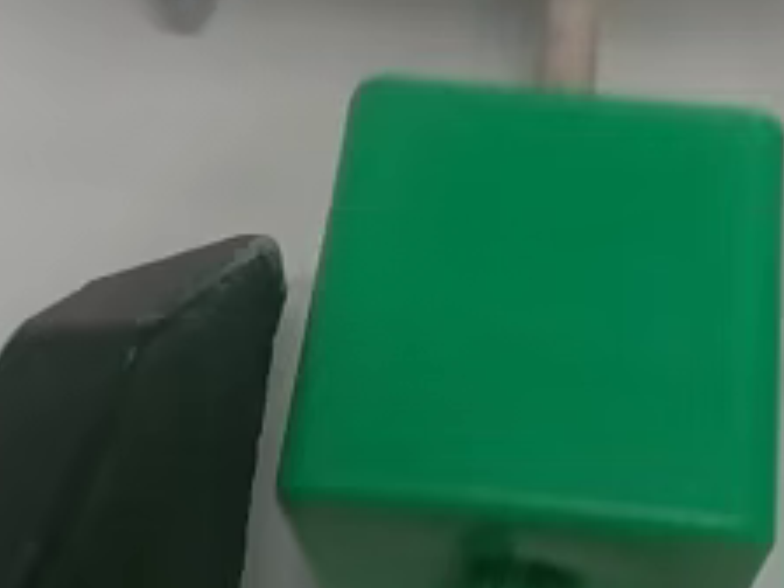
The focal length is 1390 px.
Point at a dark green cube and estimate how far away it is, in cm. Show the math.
Pixel: (540, 348)
Opposite edges: (281, 506), (764, 560)
Span in the image = √((764 - 281)² + (560 - 506)²) = 486 px
Real span ≈ 2.8 cm
Depth = focal length · real span / span in the image = 1390 · 2.8 / 486 = 8.0 cm
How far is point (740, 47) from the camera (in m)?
0.127
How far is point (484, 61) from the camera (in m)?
0.125
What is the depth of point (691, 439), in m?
0.080
